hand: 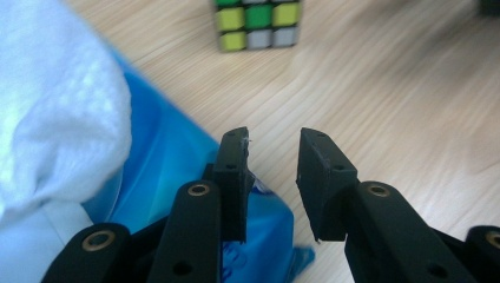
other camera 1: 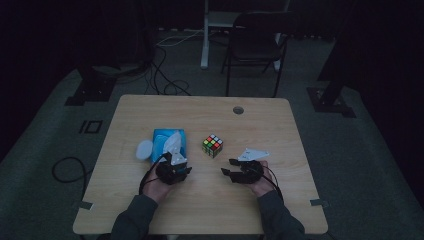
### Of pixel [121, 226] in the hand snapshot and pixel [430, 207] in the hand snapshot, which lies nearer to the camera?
pixel [121, 226] in the hand snapshot

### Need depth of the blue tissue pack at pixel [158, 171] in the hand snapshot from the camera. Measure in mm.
138 millimetres

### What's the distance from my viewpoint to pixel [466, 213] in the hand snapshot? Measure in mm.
133 millimetres

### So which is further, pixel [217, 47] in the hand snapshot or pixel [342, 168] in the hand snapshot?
pixel [217, 47] in the hand snapshot

